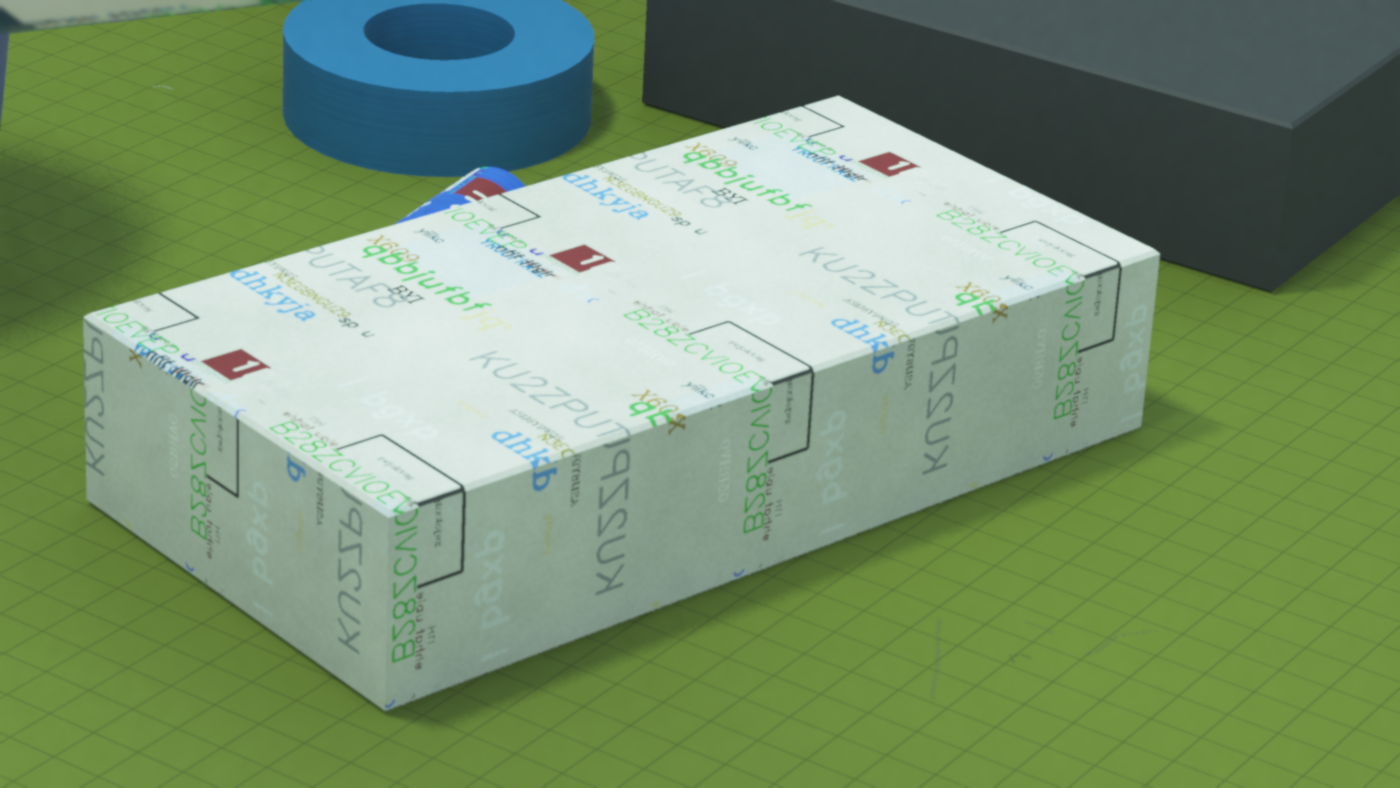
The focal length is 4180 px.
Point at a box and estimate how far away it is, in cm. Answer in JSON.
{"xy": [609, 390], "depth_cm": 69.7}
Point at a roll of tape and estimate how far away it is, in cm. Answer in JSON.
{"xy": [438, 82], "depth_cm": 85.8}
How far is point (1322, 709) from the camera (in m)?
0.69
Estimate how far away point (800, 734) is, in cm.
67.3
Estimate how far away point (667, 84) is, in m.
0.90
